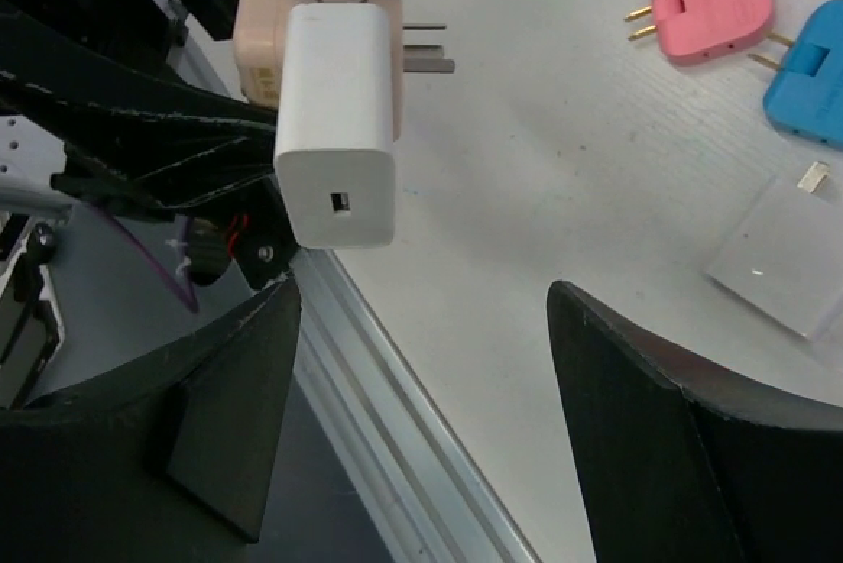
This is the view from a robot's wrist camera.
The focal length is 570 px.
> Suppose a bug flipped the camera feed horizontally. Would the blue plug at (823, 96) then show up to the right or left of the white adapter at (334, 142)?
left
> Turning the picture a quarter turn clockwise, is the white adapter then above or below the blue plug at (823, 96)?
above
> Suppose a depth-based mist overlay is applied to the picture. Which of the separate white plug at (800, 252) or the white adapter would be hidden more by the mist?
the separate white plug
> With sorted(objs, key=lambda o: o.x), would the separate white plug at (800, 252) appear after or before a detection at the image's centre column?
after
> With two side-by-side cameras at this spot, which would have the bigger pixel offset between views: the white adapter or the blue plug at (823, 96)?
the white adapter
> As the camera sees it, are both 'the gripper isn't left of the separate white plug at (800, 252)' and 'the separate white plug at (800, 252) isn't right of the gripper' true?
no
